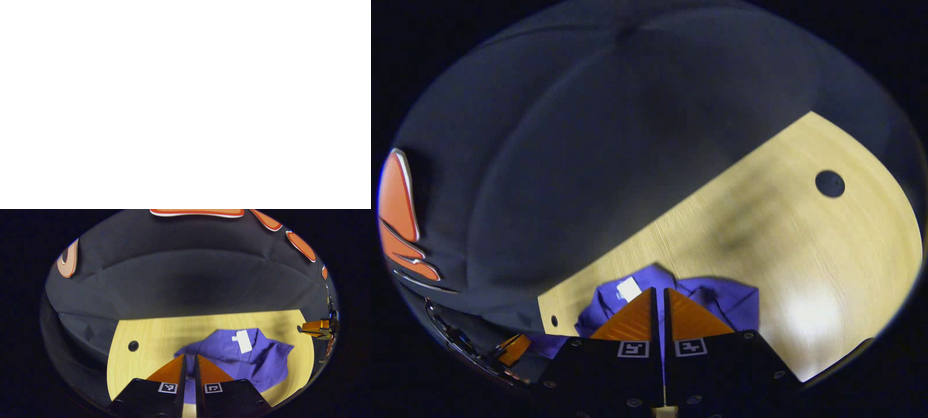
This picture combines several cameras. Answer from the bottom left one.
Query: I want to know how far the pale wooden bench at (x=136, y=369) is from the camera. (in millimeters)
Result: That's 339 mm.
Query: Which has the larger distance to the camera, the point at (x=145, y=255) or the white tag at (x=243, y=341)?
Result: The white tag at (x=243, y=341) is deeper.
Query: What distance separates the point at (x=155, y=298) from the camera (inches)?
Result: It's about 13.7 in away.
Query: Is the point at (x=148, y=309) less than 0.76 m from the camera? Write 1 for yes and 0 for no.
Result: 1
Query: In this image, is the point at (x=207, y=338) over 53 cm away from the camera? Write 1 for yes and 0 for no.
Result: 0
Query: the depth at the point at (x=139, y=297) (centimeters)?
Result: That's 33.8 cm.
